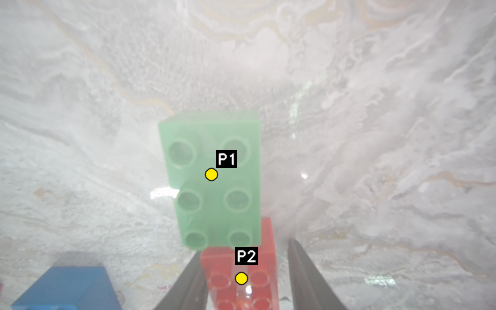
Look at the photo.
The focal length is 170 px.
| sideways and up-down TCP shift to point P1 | left 1.2 centimetres and up 5.6 centimetres |
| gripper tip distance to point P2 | 2.0 centimetres |
